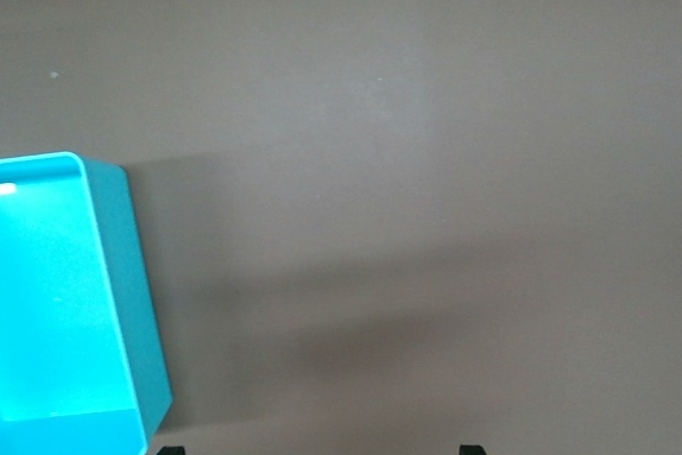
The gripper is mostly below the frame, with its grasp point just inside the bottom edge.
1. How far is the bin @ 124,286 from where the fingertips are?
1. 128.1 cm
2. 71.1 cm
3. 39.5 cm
3
